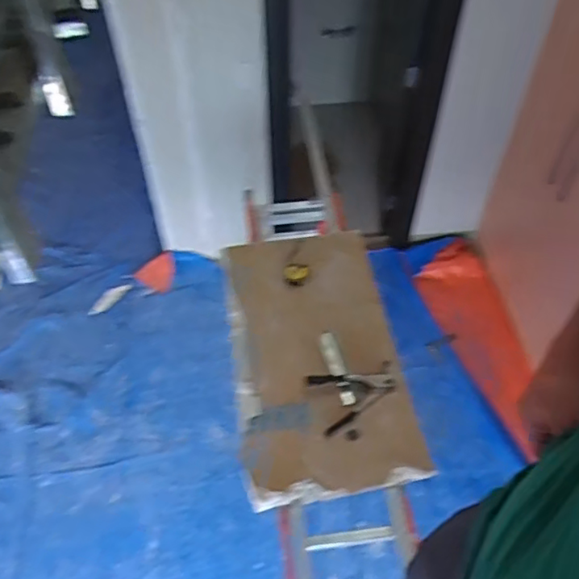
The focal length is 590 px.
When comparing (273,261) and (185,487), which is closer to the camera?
(273,261)

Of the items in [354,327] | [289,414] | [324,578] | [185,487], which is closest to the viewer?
[289,414]

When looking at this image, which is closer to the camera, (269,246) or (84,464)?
(269,246)

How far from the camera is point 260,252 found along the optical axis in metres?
1.844

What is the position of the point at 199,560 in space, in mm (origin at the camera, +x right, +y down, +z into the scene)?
(-363, 1096, 2434)

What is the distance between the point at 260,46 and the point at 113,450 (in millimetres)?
1918

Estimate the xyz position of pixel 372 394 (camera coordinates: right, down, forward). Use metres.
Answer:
(0.221, 0.281, 1.589)

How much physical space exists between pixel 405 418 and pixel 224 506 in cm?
128.4

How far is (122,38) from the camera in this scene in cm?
227.1

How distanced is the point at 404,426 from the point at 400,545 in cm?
29.3

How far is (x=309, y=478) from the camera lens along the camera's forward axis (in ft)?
4.809

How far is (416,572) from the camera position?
2.037 feet

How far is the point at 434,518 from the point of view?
2.518 meters

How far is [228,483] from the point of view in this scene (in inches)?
103.49

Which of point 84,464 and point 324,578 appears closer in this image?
point 324,578

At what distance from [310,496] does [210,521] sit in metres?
1.238

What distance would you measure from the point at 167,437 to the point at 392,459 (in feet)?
4.910

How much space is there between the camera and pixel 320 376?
163.9 centimetres

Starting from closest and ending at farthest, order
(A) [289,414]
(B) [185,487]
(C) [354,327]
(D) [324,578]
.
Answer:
(A) [289,414]
(C) [354,327]
(D) [324,578]
(B) [185,487]

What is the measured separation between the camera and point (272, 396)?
1.638m

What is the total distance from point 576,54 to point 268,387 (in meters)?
1.165

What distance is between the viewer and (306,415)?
1565 mm

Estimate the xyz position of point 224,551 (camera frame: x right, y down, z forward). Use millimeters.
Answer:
(-267, 1080, 2484)
